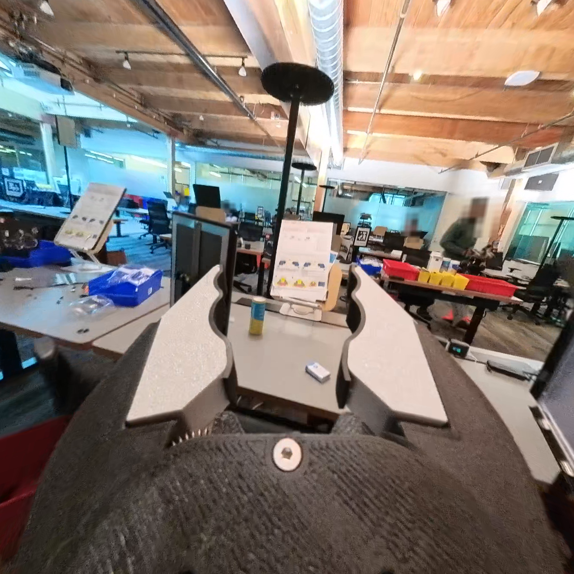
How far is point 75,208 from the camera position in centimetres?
150.6

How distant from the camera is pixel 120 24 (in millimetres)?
3450

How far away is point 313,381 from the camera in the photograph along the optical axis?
0.799m

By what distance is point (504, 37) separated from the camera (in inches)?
104.85

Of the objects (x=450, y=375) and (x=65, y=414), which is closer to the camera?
(x=450, y=375)

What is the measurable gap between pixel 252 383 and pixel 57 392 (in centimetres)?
55.9

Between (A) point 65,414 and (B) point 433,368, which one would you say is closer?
(B) point 433,368

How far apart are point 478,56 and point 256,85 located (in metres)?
3.378

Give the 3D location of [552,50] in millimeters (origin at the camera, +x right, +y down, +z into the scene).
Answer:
(2881, -2576, 2618)

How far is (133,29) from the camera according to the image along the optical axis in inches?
135.50

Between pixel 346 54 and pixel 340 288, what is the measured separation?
301.4 cm

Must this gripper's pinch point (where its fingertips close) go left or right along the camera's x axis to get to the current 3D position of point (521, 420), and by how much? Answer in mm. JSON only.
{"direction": "right", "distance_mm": 760}

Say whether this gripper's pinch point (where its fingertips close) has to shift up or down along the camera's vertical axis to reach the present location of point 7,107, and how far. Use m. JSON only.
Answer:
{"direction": "up", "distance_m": 3.274}

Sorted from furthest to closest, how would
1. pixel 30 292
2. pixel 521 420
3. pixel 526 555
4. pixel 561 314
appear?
1. pixel 561 314
2. pixel 30 292
3. pixel 521 420
4. pixel 526 555

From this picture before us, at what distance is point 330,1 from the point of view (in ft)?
5.481

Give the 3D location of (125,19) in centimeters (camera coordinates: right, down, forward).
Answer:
(-222.2, -367.4, 330.5)

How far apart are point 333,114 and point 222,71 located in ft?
7.554

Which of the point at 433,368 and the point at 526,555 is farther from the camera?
the point at 433,368

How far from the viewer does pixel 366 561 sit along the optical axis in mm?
38

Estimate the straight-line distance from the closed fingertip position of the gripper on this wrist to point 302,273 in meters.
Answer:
1.086

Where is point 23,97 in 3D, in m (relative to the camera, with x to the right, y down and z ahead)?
(-5.004, -3.606, 4.578)

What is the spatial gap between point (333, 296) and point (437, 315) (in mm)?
3345

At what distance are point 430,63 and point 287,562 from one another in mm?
4299

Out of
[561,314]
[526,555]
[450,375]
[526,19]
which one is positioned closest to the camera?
[526,555]

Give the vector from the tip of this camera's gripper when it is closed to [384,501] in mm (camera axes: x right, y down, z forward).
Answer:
(18, 53, -109)

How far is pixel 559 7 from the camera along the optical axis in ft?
7.659

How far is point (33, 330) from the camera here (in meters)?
0.849
